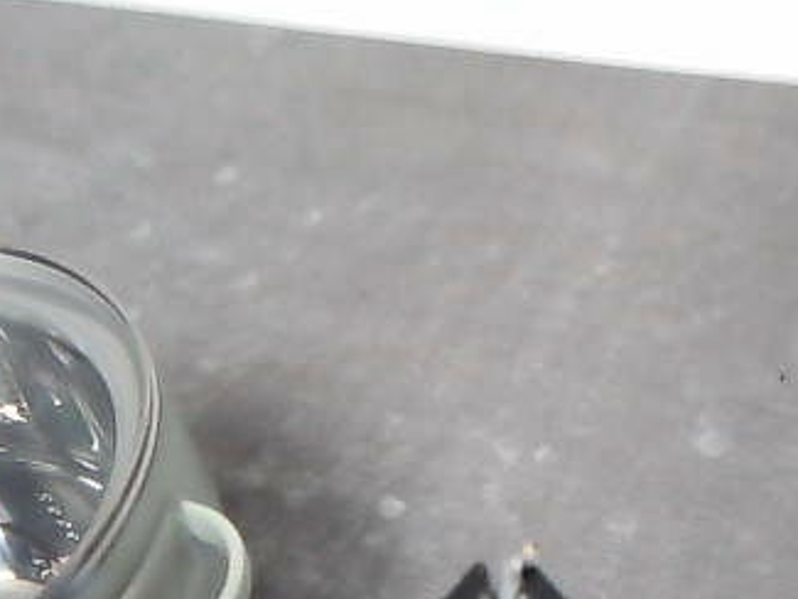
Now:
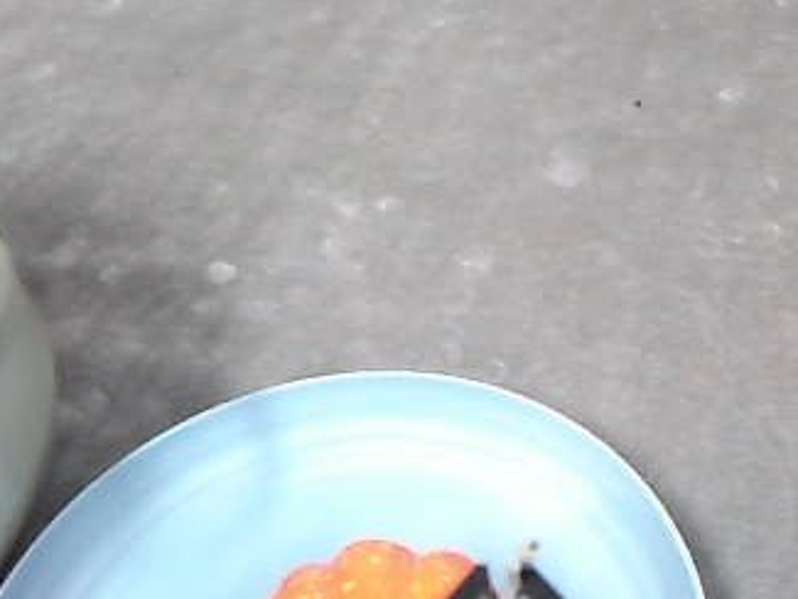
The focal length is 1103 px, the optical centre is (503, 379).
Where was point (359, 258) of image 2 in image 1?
[515, 509]
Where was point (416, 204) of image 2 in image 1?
[570, 458]
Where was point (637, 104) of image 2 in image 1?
[781, 377]
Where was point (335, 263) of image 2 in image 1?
[493, 511]
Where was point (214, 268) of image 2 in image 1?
[386, 503]
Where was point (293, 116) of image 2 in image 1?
[464, 353]
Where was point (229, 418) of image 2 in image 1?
out of view
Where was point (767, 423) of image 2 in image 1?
out of view
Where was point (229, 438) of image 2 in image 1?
out of view
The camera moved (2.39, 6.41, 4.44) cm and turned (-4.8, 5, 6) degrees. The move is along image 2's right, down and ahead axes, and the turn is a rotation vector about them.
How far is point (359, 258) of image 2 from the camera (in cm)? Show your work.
Same point in image 1: (515, 509)
Lens distortion: small
Without the rotation = (515, 509) rotated by (4.8, -5, -6) degrees = (428, 419)
Parallax in y = 419 - 258 = 161 px
Pixels from centre = 419 - 379 = 40 px
Depth = (focal length * move down - pixels from centre * move ahead) / parallax = (1103 * 6.41 - 40 * 4.44) / 161 = (7070.23 - 177.6) / 161 = 6892.63 / 161 = 42.8 cm
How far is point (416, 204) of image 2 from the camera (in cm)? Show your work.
Same point in image 1: (570, 458)
Lens distortion: small
Without the rotation = (570, 458) rotated by (4.8, -5, -6) degrees = (477, 363)
Parallax in y = 363 - 204 = 159 px
Pixels from centre = 363 - 379 = -16 px
Depth = (focal length * move down - pixels from centre * move ahead) / parallax = (1103 * 6.41 - (-16) * 4.44) / 159 = (7070.23 - (-71.04)) / 159 = 7141.27 / 159 = 44.9 cm
